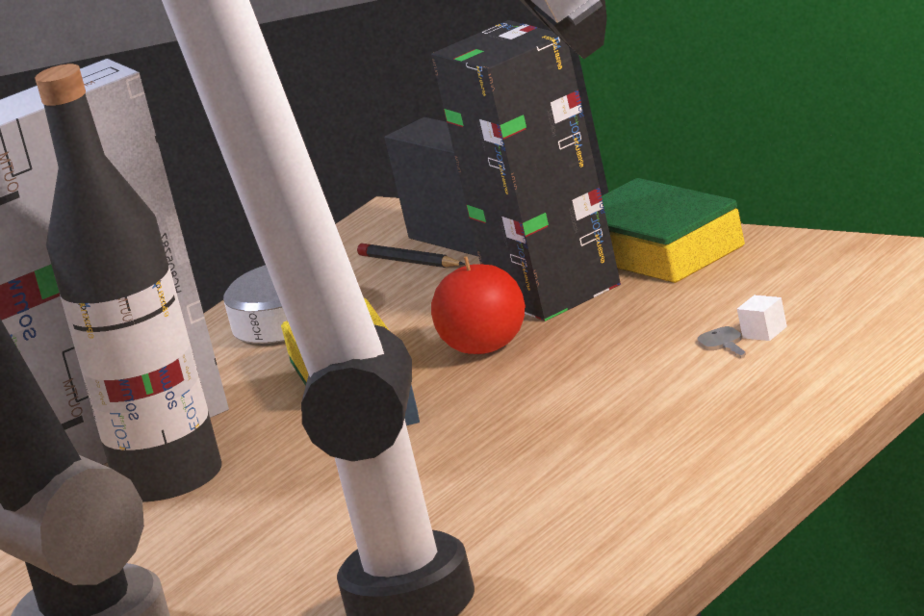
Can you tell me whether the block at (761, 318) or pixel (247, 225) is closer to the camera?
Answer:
block at (761, 318)
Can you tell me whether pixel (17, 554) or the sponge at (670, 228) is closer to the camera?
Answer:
pixel (17, 554)
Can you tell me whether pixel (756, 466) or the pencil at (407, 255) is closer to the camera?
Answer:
pixel (756, 466)
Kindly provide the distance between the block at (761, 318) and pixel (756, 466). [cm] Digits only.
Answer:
19
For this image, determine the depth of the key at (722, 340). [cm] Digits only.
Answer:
257
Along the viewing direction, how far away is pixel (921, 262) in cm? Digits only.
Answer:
262
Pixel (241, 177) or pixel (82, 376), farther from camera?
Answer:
pixel (82, 376)
